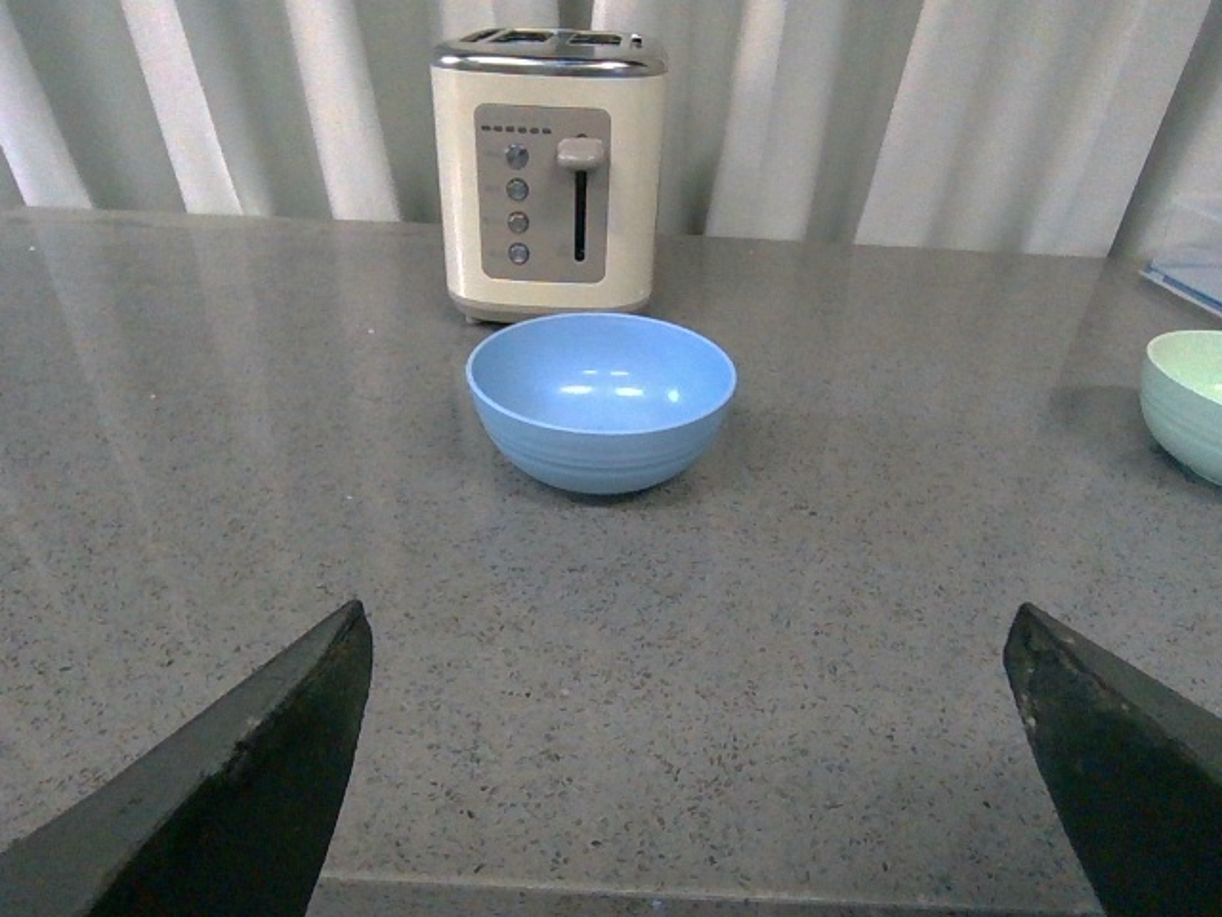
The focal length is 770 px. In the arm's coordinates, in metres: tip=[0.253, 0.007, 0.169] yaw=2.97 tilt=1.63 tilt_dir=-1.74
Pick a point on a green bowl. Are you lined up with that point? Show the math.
Green bowl: at (1188, 400)
Where the gripper would land if it went straight down: below the image
Offset right in the image ≈ 0.291 m
Offset up in the image ≈ 0.281 m
Image right, in the arm's axes = (cos(yaw), sin(yaw)) = (cos(2.97), sin(2.97)) = (-0.985, 0.171)
Image up, in the arm's axes = (-sin(yaw), cos(yaw)) = (-0.171, -0.985)
Move = offset right × image right + offset up × image up = 0.291 × (-0.985, 0.171) + 0.281 × (-0.171, -0.985) = (-0.335, -0.227) m
Goal = tip + move = (0.253, 0.007) + (-0.335, -0.227) = (-0.082, -0.220) m
Distance to move = √((-0.335)² + (-0.227)²) = 0.405 m
Lined up (within 0.02 m)? 0.405 ≥ 0.02, so no
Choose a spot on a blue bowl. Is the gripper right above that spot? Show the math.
Blue bowl: at (602, 400)
Where the gripper would land if it went straight down: below the image
Offset right in the image ≈ -0.009 m
Offset up in the image ≈ 0.333 m
Image right, in the arm's axes = (cos(yaw), sin(yaw)) = (cos(2.97), sin(2.97)) = (-0.985, 0.171)
Image up, in the arm's axes = (-sin(yaw), cos(yaw)) = (-0.171, -0.985)
Move = offset right × image right + offset up × image up = -0.009 × (-0.985, 0.171) + 0.333 × (-0.171, -0.985) = (-0.048, -0.330) m
Goal = tip + move = (0.253, 0.007) + (-0.048, -0.330) = (0.205, -0.323) m
Distance to move = √((-0.048)² + (-0.330)²) = 0.333 m
Lined up (within 0.02 m)? 0.333 ≥ 0.02, so no
